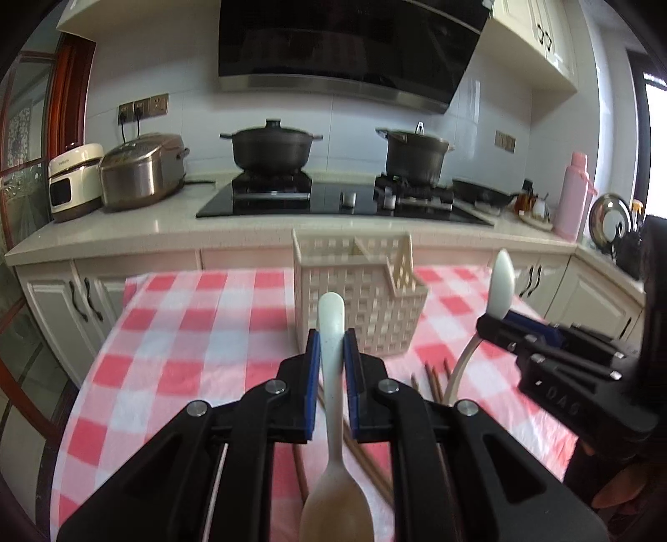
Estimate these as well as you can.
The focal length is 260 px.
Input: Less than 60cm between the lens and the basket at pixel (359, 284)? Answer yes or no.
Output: yes
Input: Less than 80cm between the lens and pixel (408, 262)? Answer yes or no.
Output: yes
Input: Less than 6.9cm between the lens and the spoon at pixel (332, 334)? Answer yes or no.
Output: no
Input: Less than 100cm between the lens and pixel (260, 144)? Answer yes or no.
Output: yes
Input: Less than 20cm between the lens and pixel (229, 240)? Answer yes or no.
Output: no
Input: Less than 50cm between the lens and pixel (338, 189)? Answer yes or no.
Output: no
